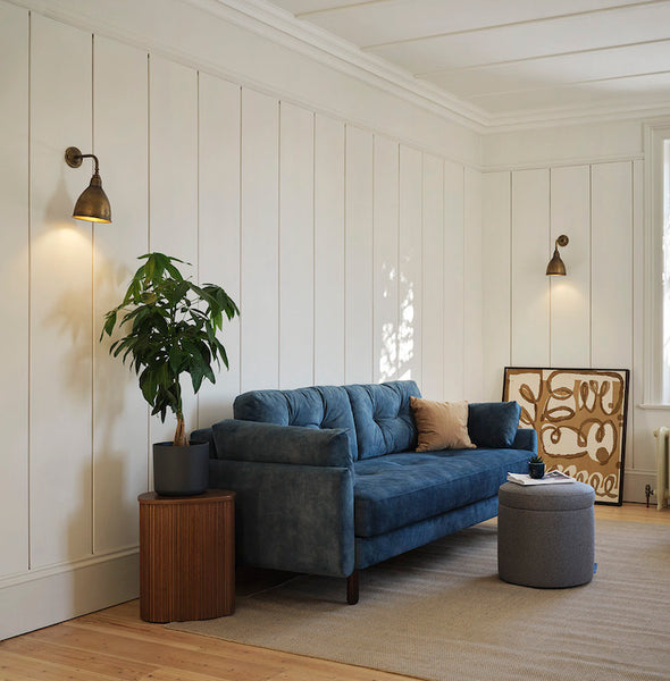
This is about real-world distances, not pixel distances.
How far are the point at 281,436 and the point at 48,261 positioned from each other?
1259 mm

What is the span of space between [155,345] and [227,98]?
1631 millimetres

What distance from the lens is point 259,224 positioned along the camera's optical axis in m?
4.88

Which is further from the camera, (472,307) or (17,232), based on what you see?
(472,307)

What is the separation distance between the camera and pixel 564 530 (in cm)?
417

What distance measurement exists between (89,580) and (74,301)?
1215 millimetres

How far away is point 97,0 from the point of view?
12.8 feet

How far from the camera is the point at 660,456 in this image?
623 centimetres

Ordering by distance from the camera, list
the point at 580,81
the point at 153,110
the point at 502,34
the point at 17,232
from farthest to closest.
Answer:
the point at 580,81, the point at 502,34, the point at 153,110, the point at 17,232

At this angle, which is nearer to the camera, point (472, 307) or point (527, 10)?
point (527, 10)

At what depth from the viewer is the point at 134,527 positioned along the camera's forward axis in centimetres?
409

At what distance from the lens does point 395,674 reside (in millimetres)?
3117

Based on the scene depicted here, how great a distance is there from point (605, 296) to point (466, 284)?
1069 millimetres

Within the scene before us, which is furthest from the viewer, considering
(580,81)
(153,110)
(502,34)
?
(580,81)

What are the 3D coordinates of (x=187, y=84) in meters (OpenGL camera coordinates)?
(-0.73, 1.27, -4.40)

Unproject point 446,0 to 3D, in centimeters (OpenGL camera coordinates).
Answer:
(59, 179, -467)

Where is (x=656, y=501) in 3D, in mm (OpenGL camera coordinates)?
(2355, -1175, -6488)

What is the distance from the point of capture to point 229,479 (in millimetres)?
4074

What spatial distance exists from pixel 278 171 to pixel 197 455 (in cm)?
194

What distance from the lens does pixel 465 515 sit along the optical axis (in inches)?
189

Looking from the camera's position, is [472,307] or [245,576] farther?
[472,307]

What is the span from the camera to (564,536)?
4.17 meters

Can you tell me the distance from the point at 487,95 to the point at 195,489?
409cm
